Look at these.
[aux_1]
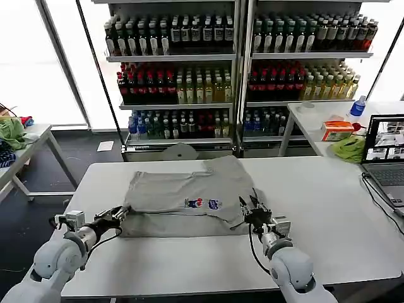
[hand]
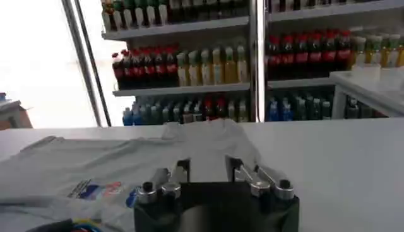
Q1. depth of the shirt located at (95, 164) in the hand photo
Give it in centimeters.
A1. 41.3 cm

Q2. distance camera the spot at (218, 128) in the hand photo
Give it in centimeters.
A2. 51.3 cm

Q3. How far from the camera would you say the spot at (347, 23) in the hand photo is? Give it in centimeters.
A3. 131.5 cm

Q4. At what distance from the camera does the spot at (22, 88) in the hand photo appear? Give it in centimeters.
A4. 229.5 cm

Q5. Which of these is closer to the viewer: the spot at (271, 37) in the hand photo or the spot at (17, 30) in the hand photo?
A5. the spot at (271, 37) in the hand photo

